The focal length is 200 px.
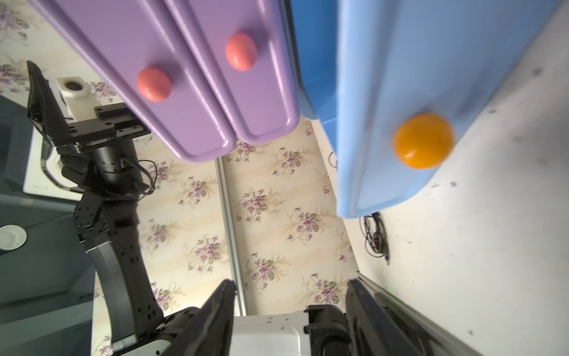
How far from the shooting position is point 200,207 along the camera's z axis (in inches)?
30.62

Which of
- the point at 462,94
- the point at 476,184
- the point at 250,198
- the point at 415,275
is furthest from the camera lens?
the point at 250,198

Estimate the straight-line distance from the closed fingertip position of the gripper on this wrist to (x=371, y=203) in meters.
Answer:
0.092

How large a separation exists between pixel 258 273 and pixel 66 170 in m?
0.544

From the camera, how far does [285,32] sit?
16.1 cm

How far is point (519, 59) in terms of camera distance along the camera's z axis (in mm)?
79

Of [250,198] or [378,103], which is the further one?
[250,198]

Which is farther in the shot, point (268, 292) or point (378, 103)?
point (268, 292)

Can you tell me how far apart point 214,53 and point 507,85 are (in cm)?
17.3

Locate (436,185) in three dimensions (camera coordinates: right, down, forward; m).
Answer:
(0.114, 0.006, 0.152)

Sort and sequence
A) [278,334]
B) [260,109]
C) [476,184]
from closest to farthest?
[476,184] < [260,109] < [278,334]

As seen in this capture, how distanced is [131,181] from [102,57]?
0.292 meters

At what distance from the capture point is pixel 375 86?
0.250 ft

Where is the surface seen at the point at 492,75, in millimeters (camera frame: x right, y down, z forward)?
(86, -39, 83)

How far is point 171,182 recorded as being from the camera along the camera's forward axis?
828 mm

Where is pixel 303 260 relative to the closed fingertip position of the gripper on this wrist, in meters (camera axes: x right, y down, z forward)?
(0.056, 0.209, 0.572)

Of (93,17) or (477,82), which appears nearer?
(477,82)

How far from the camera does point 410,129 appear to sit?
0.090 metres

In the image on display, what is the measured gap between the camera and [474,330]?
15.4cm

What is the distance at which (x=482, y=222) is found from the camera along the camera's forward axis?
120mm

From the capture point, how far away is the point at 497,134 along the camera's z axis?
97mm

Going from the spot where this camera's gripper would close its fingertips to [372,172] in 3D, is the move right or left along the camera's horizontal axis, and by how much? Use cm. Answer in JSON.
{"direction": "right", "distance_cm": 5.3}

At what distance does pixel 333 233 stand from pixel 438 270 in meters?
0.505

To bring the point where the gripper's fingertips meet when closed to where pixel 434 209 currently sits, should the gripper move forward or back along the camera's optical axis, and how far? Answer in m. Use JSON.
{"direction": "forward", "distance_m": 0.066}

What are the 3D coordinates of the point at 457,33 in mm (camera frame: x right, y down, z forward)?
(57, -45, 66)

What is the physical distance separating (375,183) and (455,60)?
0.074m
